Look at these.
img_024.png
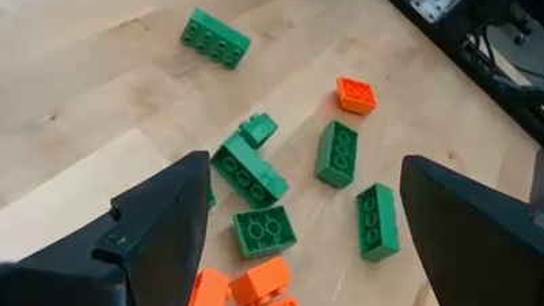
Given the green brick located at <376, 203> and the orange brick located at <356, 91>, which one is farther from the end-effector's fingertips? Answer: the orange brick
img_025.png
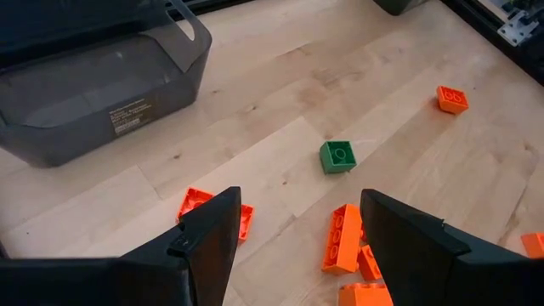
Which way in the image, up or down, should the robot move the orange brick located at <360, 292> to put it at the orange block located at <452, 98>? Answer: up
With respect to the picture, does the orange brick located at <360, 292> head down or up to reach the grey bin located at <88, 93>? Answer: up
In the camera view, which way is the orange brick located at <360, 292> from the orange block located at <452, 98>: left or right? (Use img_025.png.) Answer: left
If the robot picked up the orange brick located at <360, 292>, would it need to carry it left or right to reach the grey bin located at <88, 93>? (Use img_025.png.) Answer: left
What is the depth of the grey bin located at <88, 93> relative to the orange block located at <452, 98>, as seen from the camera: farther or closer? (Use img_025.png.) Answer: closer
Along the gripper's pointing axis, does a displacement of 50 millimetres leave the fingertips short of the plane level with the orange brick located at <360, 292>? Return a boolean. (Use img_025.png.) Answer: true
